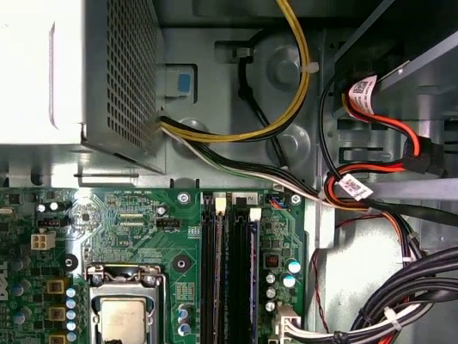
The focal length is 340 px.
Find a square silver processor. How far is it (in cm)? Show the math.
Position in the image: (123, 322)
Edges: (100, 322), (146, 322)
Span in the image = 146 - 100 = 46 px
Real span ~ 3.0 cm
Distance from the camera = focal length * real span / span in the image = 340 * 3.0 / 46 = 22.2 cm
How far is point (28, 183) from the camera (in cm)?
23.1
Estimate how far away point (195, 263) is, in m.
0.225
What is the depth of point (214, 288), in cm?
22.1
